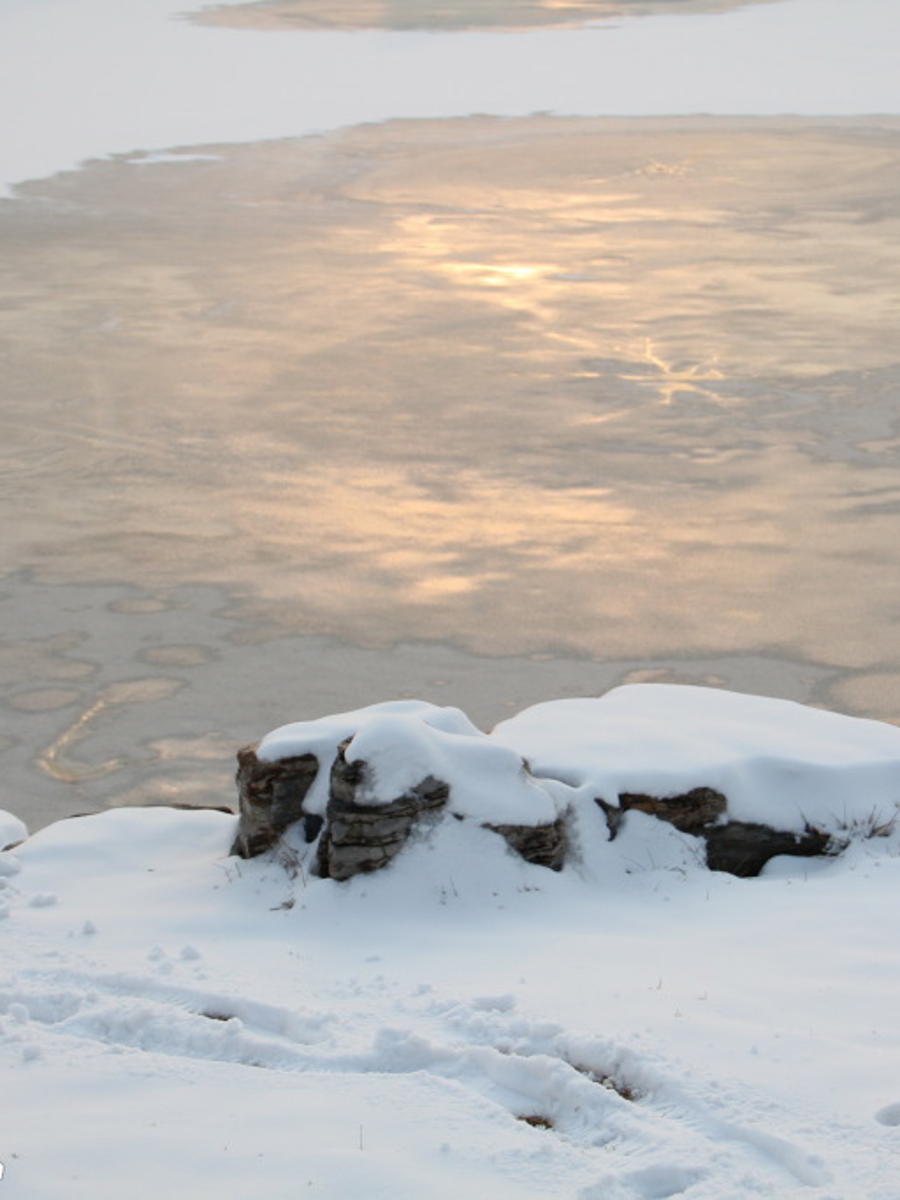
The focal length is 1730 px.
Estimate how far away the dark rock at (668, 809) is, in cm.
555.9
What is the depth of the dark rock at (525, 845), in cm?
537.9
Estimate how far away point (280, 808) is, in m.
5.57
